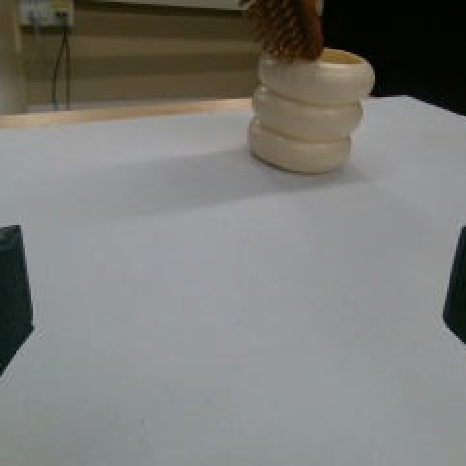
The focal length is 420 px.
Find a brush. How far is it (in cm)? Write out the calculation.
Position in the image: (284, 20)
Edges: (255, 30), (321, 30)
Size in pixels = 321 - 255 = 66 px
True size ~ 5.5 cm
Distance = focal length * true size / size in pixels = 420 * 5.5 / 66 = 35.0 cm
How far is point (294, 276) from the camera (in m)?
0.265
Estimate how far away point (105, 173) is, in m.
0.360
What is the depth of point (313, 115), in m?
0.361
